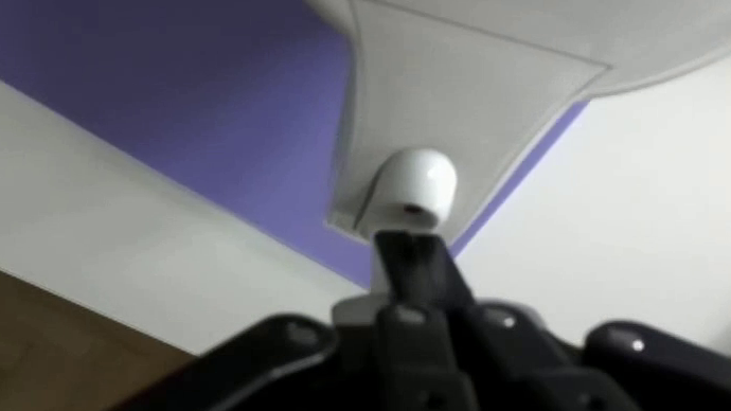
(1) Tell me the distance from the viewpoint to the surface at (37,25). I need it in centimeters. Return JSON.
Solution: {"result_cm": 32.5}
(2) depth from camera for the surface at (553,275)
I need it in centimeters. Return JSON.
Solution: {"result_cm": 38.1}
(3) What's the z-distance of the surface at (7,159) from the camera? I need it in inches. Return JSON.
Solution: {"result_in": 14.0}
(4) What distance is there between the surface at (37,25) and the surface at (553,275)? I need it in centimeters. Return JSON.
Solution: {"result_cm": 26.2}
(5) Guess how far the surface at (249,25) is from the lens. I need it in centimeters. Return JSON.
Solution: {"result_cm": 32.5}
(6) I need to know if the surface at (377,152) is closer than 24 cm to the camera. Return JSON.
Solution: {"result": true}
